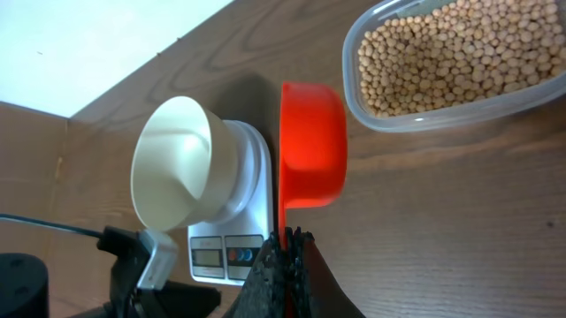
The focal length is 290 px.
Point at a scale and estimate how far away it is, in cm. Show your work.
Location: (226, 238)
Opposite edges: (212, 282), (261, 136)
Apparent size = √((261 − 212)² + (282 − 136)²) = 154 px
Physical size ≈ 20.7 cm
Distance = focal length × physical size ÷ apparent size = 290 × 20.7 ÷ 154 = 39.0 cm
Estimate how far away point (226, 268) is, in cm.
37.4
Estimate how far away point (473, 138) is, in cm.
25.0
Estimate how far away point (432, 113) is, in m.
0.205
